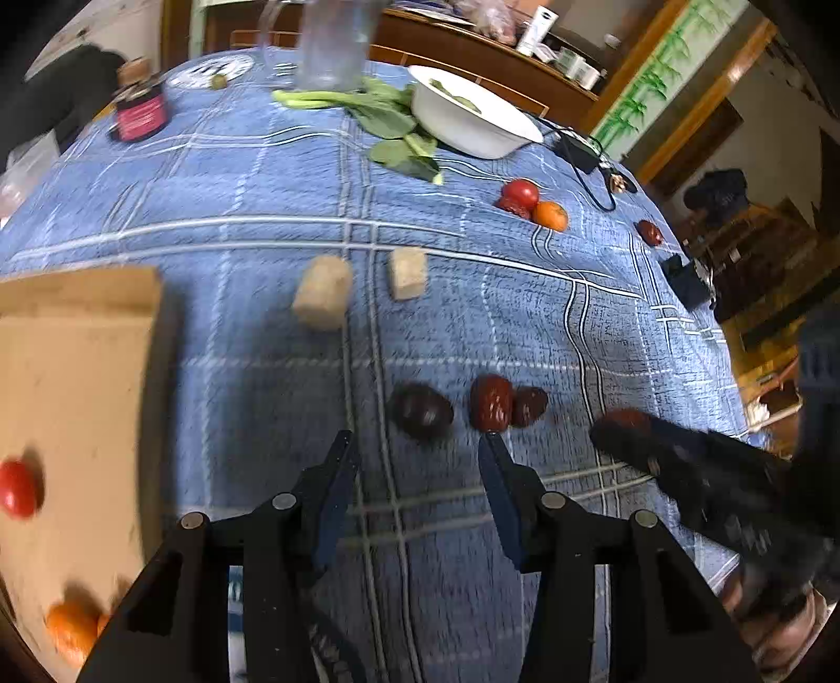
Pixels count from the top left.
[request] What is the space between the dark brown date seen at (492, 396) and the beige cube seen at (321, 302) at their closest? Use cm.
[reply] 7.0
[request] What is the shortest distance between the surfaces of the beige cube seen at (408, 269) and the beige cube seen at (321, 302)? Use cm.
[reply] 2.1
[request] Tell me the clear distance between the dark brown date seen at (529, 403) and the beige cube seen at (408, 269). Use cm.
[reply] 7.1
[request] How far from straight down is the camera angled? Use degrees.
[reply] 32
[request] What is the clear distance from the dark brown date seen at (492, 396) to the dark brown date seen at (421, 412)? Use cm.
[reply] 1.5
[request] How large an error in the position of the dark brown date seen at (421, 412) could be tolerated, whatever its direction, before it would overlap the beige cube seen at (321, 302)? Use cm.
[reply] 3.9
